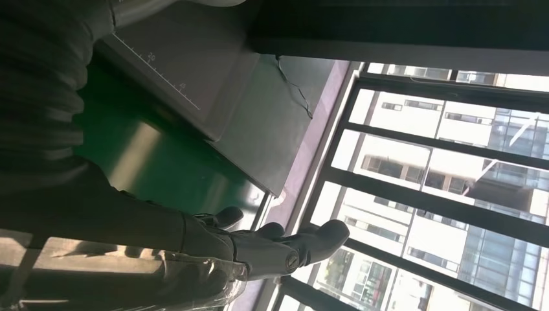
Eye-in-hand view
Would you say the spot at (x=529, y=46) or the platform at (x=195, y=78) is farther from the camera? Answer in a sentence.
=> Given the spot at (x=529, y=46) and the platform at (x=195, y=78), the farther one from the lens is the platform at (x=195, y=78).
Work out how much farther the spot at (x=362, y=188) lies from the camera than the spot at (x=231, y=59) does. Answer in a sentence.
=> From the viewpoint, the spot at (x=362, y=188) is farther than the spot at (x=231, y=59) by approximately 166.0 cm.
Report the depth value at the spot at (x=388, y=40). Answer in a sentence.
=> Seen from the camera, the spot at (x=388, y=40) lies at a depth of 28.2 cm.
How far from the camera would you say the spot at (x=232, y=28) is? Answer in a sentence.
=> The image puts the spot at (x=232, y=28) at a depth of 34.5 cm.
